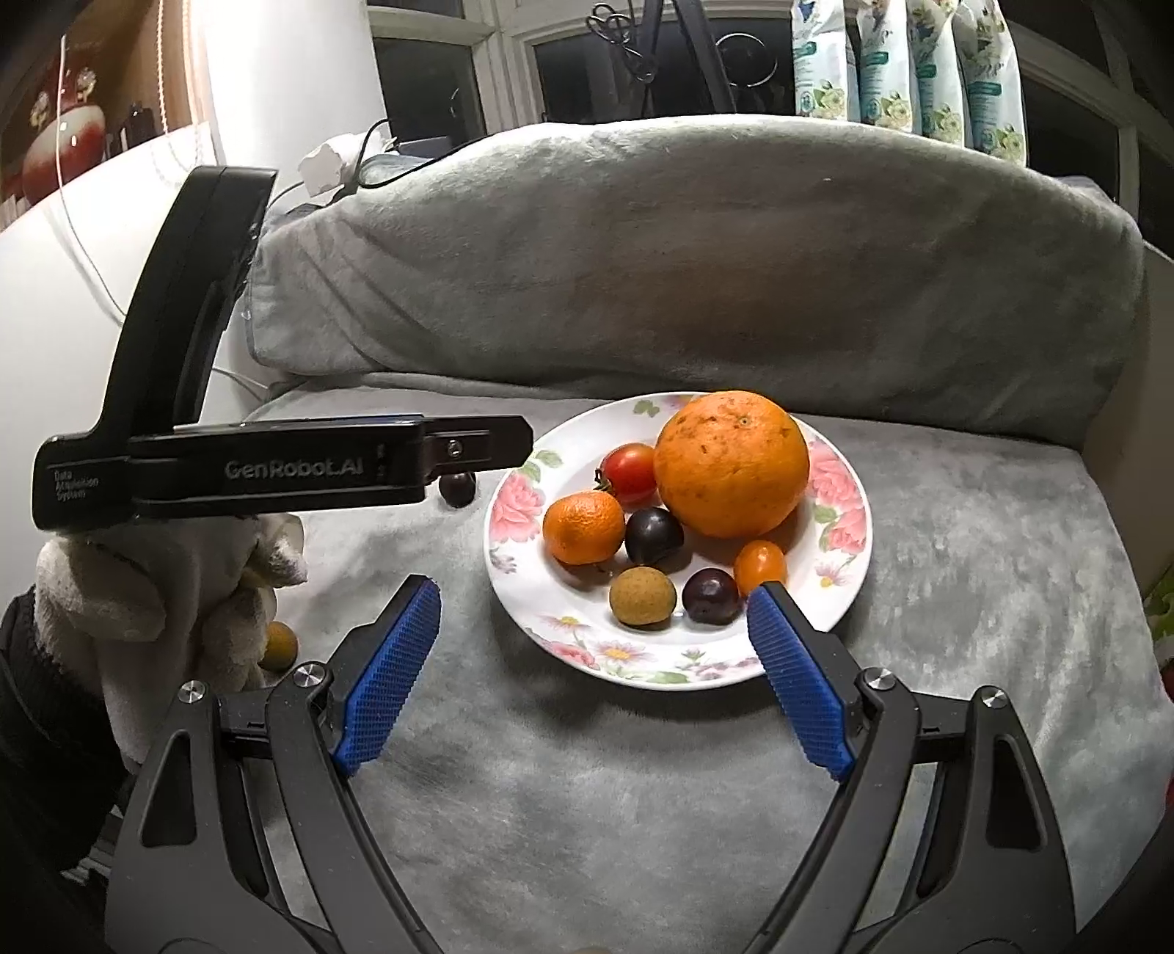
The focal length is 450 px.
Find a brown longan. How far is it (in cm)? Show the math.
Pixel: (643, 596)
Edge pixels: (608, 598), (676, 598)
Span in pixels = 676 - 608 = 68 px
Physical span: about 2.8 cm
Distance = focal length * physical span / span in pixels = 450 * 2.8 / 68 = 18.5 cm
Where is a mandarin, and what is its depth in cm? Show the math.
Pixel: (584, 527)
Edge pixels: (542, 535), (625, 522)
Span in pixels = sqrt((625 - 542)^2 + (535 - 522)^2) = 84 px
Physical span: about 3.7 cm
Distance = focal length * physical span / span in pixels = 450 * 3.7 / 84 = 19.8 cm
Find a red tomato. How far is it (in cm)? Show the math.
Pixel: (632, 474)
Edge pixels: (625, 444), (629, 503)
Span in pixels = sqrt((629 - 625)^2 + (503 - 444)^2) = 59 px
Physical span: about 3.1 cm
Distance = focal length * physical span / span in pixels = 450 * 3.1 / 59 = 23.6 cm
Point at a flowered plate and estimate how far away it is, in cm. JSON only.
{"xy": [514, 573], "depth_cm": 18.8}
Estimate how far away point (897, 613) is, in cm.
16.0
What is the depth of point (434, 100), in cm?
73.9
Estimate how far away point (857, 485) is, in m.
0.186
